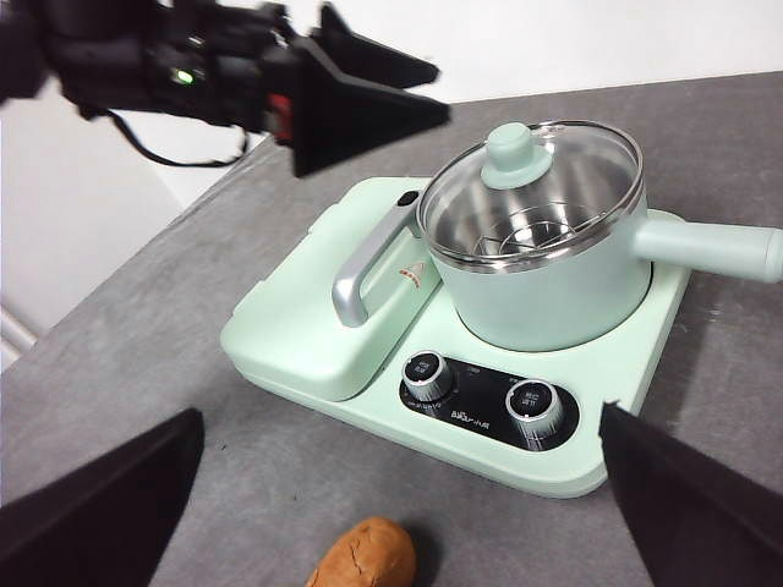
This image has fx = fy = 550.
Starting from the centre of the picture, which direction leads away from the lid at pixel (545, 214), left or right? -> Left
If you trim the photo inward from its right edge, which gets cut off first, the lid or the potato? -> The lid
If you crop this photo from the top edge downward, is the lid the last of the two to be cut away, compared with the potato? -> No
